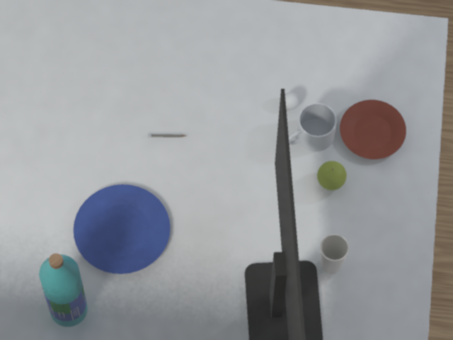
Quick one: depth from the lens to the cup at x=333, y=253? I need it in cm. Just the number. 354
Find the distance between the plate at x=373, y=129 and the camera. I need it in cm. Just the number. 370
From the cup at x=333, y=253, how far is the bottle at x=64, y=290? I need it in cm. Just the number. 66
